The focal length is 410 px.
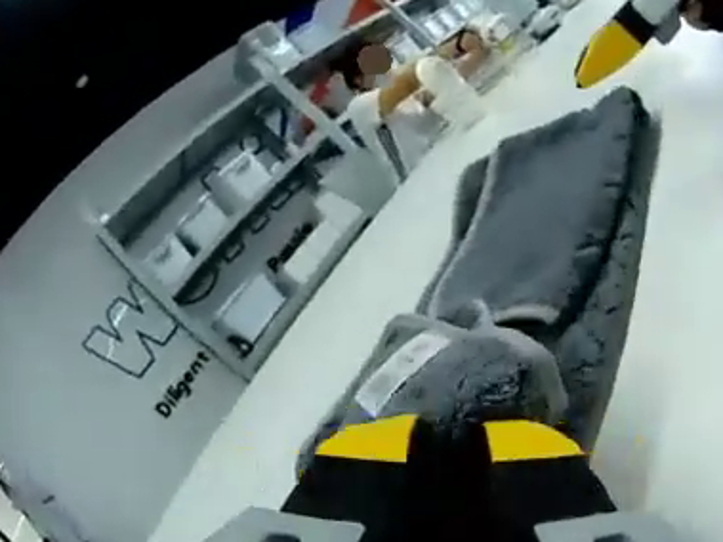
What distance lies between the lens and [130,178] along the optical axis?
2.590 meters

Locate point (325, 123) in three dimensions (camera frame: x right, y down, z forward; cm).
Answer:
(-26.2, -95.0, 252.1)

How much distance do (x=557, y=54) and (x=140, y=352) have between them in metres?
2.714

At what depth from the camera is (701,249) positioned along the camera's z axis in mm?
132

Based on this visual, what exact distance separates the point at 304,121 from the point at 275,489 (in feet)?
10.527

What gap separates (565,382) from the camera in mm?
148

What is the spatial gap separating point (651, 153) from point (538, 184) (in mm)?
88

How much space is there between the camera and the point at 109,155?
254.6 cm

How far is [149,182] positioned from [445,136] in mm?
1748

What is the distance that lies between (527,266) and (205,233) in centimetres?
230.5

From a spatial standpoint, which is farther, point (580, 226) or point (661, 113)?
point (661, 113)

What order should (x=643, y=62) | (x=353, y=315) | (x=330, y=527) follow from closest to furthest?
(x=330, y=527) < (x=643, y=62) < (x=353, y=315)

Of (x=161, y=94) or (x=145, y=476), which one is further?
(x=161, y=94)

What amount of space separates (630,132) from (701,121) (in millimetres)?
54

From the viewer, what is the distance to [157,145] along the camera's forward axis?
271.9cm

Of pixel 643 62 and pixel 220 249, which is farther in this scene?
pixel 220 249

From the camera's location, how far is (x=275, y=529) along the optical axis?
7.5 cm

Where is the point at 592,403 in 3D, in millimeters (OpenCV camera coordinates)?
(88, 55, 134)

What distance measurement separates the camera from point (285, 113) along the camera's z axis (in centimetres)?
319.4

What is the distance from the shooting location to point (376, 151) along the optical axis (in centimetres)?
170.9

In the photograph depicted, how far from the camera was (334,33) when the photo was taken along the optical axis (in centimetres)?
371.9

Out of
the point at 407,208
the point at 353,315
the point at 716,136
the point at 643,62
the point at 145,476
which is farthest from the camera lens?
the point at 145,476

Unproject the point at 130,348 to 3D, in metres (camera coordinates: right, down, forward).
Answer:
(-1.548, 0.523, 2.334)
